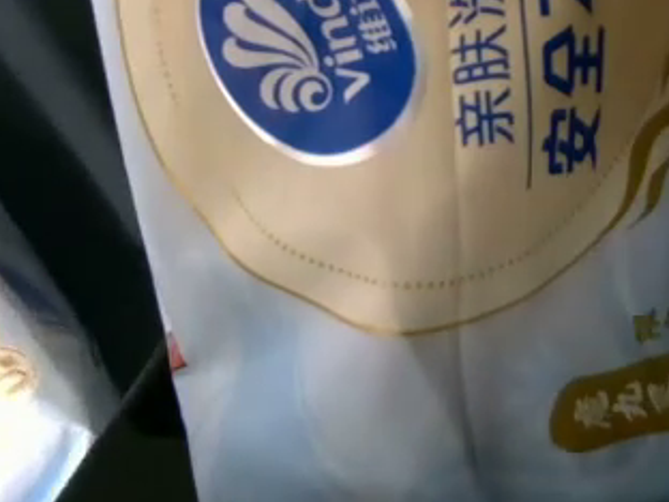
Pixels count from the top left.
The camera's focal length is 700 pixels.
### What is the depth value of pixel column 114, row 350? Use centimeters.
24.3 centimeters.

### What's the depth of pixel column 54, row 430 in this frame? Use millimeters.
136 millimeters.

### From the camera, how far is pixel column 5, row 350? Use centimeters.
13.9 centimeters.

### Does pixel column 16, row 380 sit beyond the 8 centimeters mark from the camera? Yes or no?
Yes.

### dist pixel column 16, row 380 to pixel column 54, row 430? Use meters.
0.012 meters.

